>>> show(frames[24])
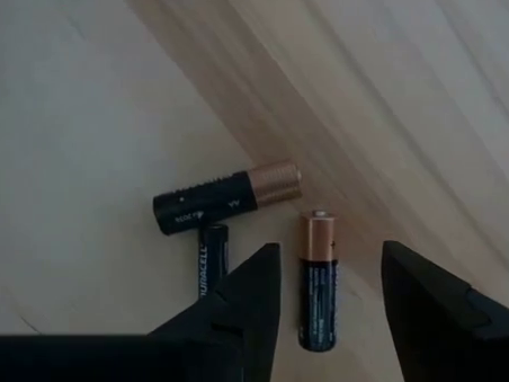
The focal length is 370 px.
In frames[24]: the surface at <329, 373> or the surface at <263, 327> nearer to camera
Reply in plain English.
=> Of the surface at <263, 327> and the surface at <329, 373>, the one nearer the lens is the surface at <263, 327>.
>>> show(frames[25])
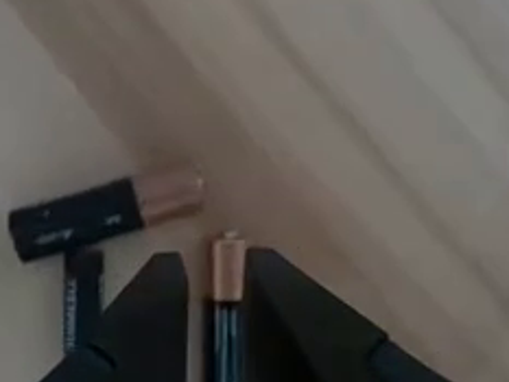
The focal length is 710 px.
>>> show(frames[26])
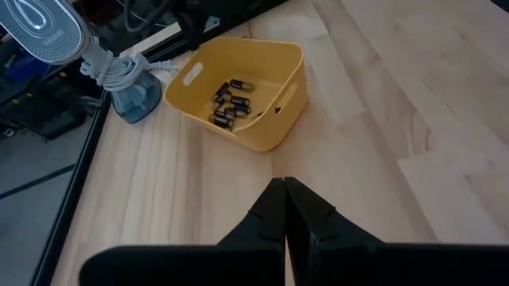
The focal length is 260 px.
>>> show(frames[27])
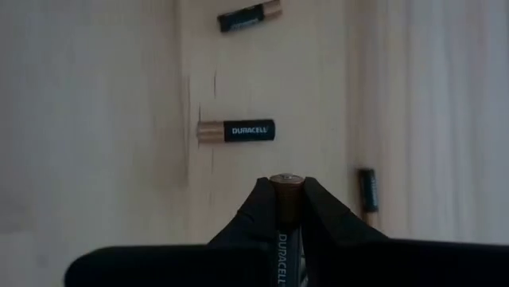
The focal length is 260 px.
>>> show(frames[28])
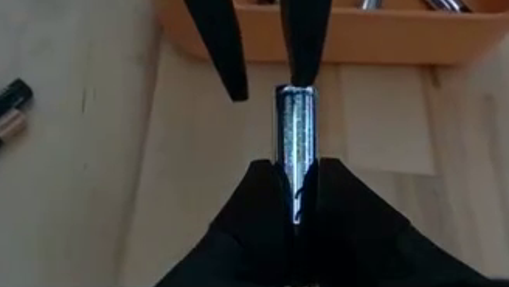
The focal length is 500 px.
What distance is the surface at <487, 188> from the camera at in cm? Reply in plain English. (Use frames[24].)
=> The camera sees the surface at <487, 188> at a depth of 13.5 cm.
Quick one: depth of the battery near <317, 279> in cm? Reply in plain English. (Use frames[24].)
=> The estimated depth of the battery near <317, 279> from the camera is 12.3 cm.
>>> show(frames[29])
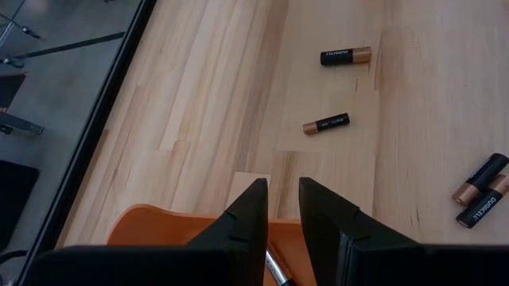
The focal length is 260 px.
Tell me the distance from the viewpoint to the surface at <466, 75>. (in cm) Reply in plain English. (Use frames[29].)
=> The camera's distance to the surface at <466, 75> comes out to 21.4 cm.
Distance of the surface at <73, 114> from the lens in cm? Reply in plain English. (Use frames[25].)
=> The estimated depth of the surface at <73, 114> from the camera is 18.2 cm.
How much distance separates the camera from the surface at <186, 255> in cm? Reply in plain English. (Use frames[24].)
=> The z-distance from the camera to the surface at <186, 255> is 13.3 cm.
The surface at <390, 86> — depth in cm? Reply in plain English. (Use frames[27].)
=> As far as I can tell, the surface at <390, 86> is 18.8 cm from the camera.
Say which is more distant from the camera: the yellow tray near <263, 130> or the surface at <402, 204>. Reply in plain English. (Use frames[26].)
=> Of the pair the yellow tray near <263, 130> and the surface at <402, 204>, the one farther out is the yellow tray near <263, 130>.
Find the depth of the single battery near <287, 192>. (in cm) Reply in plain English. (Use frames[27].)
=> The estimated depth of the single battery near <287, 192> from the camera is 9.5 cm.
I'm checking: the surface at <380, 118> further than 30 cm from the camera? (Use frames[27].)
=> No.
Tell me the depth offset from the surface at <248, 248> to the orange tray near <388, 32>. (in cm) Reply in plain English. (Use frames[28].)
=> The camera's distance to the orange tray near <388, 32> is greater than its distance to the surface at <248, 248> by 16.0 cm.
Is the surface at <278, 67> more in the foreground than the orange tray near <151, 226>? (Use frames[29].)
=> No.
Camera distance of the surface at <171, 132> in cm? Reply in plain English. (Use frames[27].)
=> The z-distance from the camera to the surface at <171, 132> is 16.4 cm.
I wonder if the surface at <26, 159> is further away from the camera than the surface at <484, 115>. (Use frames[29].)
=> Yes.
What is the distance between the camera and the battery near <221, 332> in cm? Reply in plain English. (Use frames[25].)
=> The range from the camera to the battery near <221, 332> is 17.9 cm.
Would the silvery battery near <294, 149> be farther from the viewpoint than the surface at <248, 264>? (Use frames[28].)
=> Yes.
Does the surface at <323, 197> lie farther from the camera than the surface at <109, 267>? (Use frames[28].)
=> No.
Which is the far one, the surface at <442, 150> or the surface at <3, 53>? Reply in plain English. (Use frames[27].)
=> Looking at the surface at <442, 150> and the surface at <3, 53>, the one further back is the surface at <442, 150>.
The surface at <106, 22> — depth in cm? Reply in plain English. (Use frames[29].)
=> The depth of the surface at <106, 22> is 248.5 cm.
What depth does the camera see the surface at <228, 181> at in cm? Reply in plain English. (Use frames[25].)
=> The estimated depth of the surface at <228, 181> from the camera is 19.0 cm.
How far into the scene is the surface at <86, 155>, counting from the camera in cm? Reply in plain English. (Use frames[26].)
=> The surface at <86, 155> has a depth from the camera of 53.6 cm.
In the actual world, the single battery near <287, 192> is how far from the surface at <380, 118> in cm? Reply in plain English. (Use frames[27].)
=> The estimated distance from the surface at <380, 118> to the single battery near <287, 192> is 12.6 cm.
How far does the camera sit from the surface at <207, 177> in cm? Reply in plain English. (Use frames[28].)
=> From where the picture was taken, the surface at <207, 177> is about 22.1 cm away.
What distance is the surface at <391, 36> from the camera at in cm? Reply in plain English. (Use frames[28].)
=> The camera sees the surface at <391, 36> at a depth of 23.3 cm.
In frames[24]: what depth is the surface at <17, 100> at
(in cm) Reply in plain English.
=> As far as I can tell, the surface at <17, 100> is 12.7 cm from the camera.
